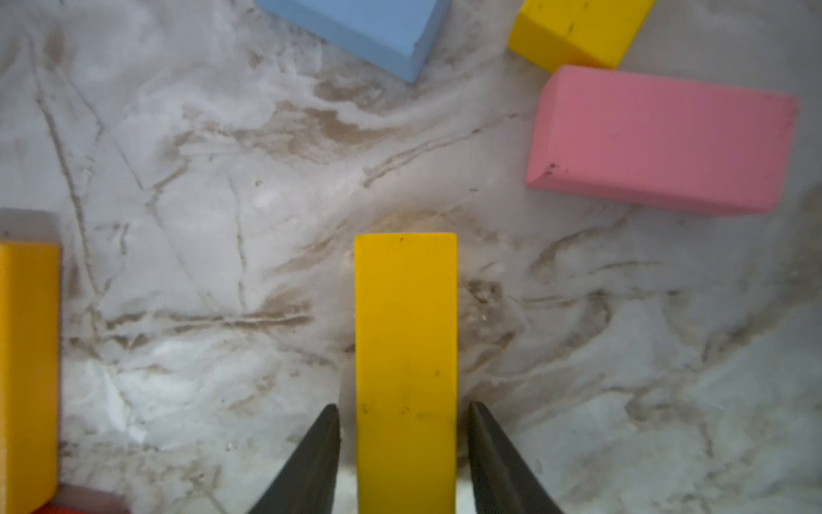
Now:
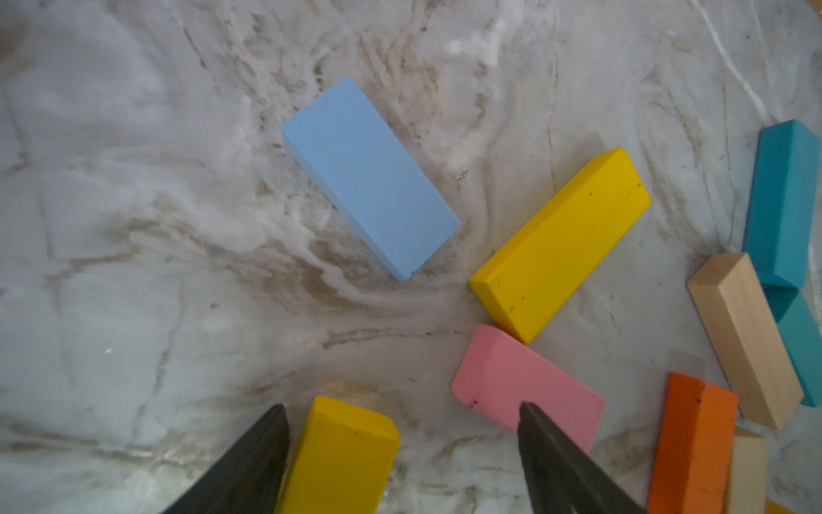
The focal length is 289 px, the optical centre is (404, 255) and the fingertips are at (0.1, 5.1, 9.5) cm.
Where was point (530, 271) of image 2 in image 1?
out of view
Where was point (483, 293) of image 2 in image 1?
[525, 36]
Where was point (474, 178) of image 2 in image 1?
out of view
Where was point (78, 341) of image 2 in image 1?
[181, 245]
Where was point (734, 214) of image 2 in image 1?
out of view
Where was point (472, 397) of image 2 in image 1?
[547, 164]
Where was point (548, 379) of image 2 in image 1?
[668, 98]
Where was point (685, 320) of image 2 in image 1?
out of view
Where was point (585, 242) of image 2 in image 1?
out of view
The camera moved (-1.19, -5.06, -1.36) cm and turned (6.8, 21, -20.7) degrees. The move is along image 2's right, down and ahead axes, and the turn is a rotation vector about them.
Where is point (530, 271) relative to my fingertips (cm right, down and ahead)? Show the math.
In image 1: out of view, so can't triangulate
Depth ≈ 11.2 cm
Right of the camera = (x − centre x) × depth ÷ focal length = (530 − 404) × 11.2 ÷ 289 = 4.9 cm
Down from the camera = (y − centre y) × depth ÷ focal length = (271 − 255) × 11.2 ÷ 289 = 0.6 cm
Offset = (right, down, depth) − fingertips = (4.9, 0.6, 11.2) − (0.1, 5.1, 9.5) = (4.8, -4.5, 1.7) cm
If I closed now, would that point be between the fingertips? no
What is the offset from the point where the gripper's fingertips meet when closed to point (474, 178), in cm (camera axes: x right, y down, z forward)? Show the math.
In image 1: out of view, so can't triangulate
Depth ≈ 12.2 cm
Right of the camera ≈ 3.0 cm
Down from the camera ≈ -3.0 cm
Offset = (right, down, depth) − fingertips = (3.0, -3.0, 12.2) − (0.1, 5.1, 9.5) = (2.9, -8.1, 2.7) cm
If I closed now, would that point be between the fingertips? no
